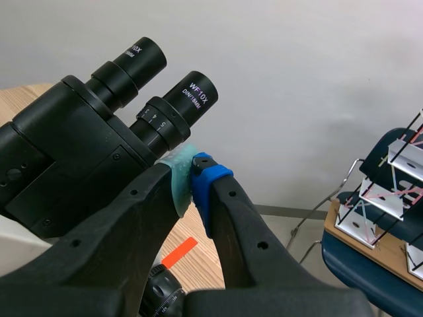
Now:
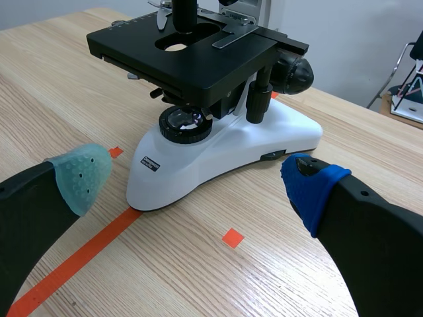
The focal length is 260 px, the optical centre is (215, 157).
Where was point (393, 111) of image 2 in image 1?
[337, 225]
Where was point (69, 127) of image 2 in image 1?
out of view
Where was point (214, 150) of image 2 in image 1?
out of view
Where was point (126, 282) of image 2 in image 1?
out of view
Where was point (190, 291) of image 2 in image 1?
out of view
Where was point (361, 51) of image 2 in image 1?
[319, 150]
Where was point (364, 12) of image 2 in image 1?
[322, 119]
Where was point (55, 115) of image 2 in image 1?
out of view
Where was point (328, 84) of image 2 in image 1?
[285, 174]
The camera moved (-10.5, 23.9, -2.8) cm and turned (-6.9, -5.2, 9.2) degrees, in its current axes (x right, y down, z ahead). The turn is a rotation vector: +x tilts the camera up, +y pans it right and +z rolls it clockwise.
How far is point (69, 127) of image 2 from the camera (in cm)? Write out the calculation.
In image 1: out of view, so can't triangulate
Depth by eye ≈ 41.2 cm
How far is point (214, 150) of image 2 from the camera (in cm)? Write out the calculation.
In image 1: out of view, so can't triangulate
Depth by eye ≈ 31.3 cm
